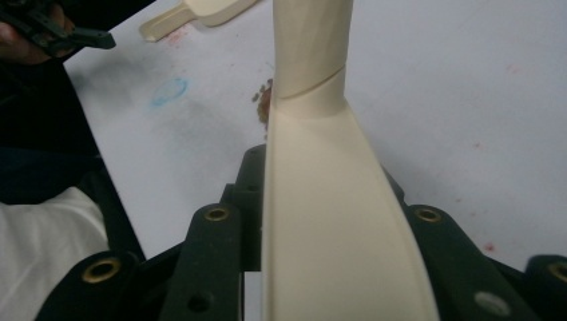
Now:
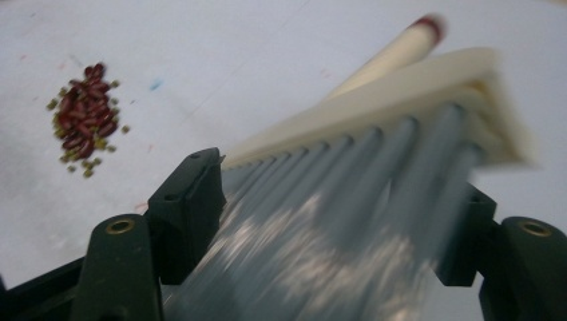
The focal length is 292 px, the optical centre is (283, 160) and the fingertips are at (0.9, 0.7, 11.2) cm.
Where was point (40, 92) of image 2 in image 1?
[246, 89]
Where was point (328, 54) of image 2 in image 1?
[515, 49]
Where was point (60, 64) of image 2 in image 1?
[259, 69]
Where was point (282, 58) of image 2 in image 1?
[461, 56]
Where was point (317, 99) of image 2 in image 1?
[504, 93]
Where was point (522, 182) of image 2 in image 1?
out of view
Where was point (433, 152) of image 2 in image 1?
out of view
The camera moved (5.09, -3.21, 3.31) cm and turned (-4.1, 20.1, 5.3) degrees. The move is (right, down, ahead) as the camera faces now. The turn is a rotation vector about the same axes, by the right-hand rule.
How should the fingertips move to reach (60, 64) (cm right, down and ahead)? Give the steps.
Same point in image 1: (259, 69)
Lens distortion: small
Corrected for the turn = (259, 69) rotated by (4.1, -20.1, -5.3) degrees = (135, 42)
Shift in x = 135 - 60 = 75 px
Pixels from centre = 135 - 283 = -148 px
Depth = (focal length * move right - pixels from centre * move ahead) / shift = (292 * 5.09 - (-148) * 3.31) / 75 = (1486.28 - (-489.88)) / 75 = 1976.16 / 75 = 26.3 cm
Right of the camera = (x - centre x) * depth / focal length = (60 - 283) * 26.3 / 292 = -20.1 cm
Down from the camera = (y - centre y) * depth / focal length = (64 - 160) * 26.3 / 292 = -8.6 cm
Offset = (right, down, depth) - fingertips = (-20.1, -8.6, 26.3) - (0.9, 0.7, 11.2) = (-21.0, -9.3, 15.1) cm
Between the fingers? no
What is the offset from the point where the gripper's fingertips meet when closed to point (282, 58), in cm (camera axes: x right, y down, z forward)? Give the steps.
Same point in image 1: (461, 56)
Lens distortion: small
Corrected for the turn = (461, 56) rotated by (4.1, -20.1, -5.3) degrees = (334, 37)
Shift in x = 334 - 282 = 52 px
Pixels from centre = 334 - 283 = 51 px
Depth = (focal length * move right - pixels from centre * move ahead) / shift = (292 * 5.09 - 51 * 3.31) / 52 = (1486.28 - 168.81) / 52 = 1317.47 / 52 = 25.3 cm
Right of the camera = (x - centre x) * depth / focal length = (282 - 283) * 25.3 / 292 = -0.1 cm
Down from the camera = (y - centre y) * depth / focal length = (58 - 160) * 25.3 / 292 = -8.8 cm
Offset = (right, down, depth) - fingertips = (-0.1, -8.8, 25.3) - (0.9, 0.7, 11.2) = (-1.0, -9.5, 14.1) cm
Between the fingers? no
